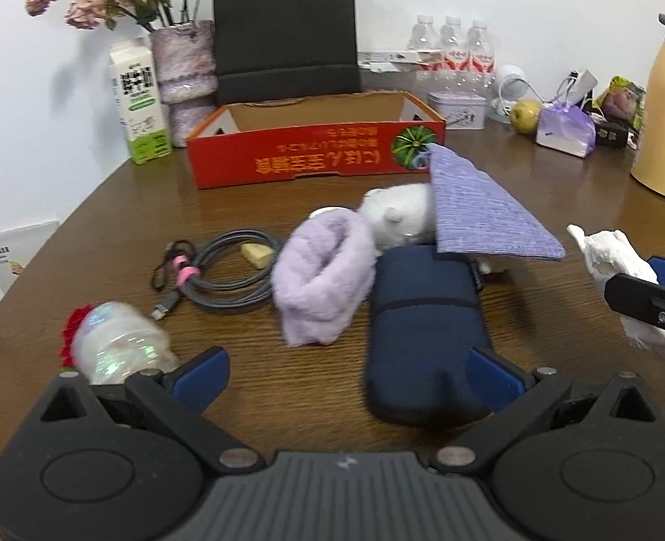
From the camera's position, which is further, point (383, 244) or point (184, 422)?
point (383, 244)

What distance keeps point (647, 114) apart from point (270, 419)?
0.637 metres

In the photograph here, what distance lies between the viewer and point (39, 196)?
2.500 ft

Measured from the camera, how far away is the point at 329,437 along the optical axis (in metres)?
0.182

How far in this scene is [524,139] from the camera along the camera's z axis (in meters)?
0.593

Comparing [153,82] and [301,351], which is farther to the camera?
[153,82]

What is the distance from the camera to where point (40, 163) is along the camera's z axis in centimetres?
71.1

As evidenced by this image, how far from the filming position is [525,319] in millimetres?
238

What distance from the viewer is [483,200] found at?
0.860ft

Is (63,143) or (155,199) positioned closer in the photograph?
(155,199)

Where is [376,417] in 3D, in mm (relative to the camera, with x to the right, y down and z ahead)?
(23, 79, 188)

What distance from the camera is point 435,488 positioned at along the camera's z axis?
51mm

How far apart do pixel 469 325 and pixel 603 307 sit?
0.143 metres

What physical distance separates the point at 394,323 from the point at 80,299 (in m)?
0.280

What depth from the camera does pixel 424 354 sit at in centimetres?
19.0

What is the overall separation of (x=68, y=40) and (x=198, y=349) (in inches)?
32.52

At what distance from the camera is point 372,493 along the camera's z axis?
5.1 centimetres

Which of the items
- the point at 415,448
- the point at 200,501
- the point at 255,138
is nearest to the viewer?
the point at 200,501

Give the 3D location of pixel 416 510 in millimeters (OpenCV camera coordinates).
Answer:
(12, 37, 47)

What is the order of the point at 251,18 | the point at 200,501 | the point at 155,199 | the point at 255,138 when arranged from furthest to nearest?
the point at 251,18 → the point at 155,199 → the point at 255,138 → the point at 200,501

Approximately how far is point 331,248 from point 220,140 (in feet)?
0.868

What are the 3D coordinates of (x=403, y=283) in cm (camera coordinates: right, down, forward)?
(4.5, 0.8, 23.2)

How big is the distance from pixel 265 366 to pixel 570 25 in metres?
0.961
